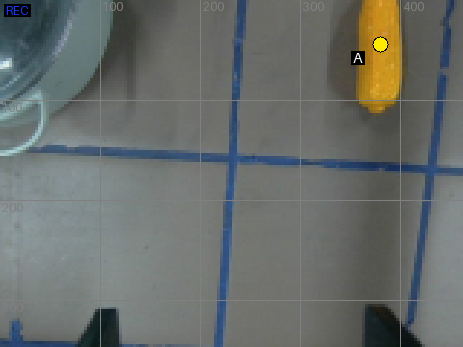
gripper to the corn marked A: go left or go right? right
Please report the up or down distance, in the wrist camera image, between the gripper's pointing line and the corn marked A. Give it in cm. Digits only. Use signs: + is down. -16.3
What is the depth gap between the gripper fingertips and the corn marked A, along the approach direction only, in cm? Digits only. 26.6
